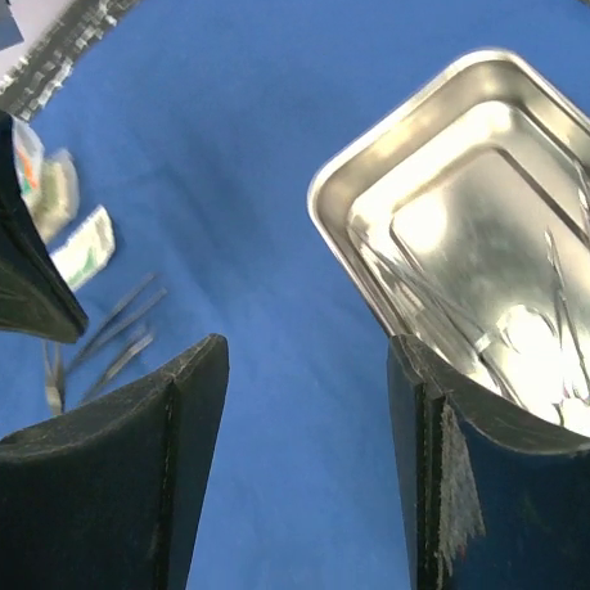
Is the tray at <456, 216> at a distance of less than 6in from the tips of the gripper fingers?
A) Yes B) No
B)
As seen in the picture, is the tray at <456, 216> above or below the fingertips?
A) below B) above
B)
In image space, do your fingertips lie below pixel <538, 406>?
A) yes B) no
B)
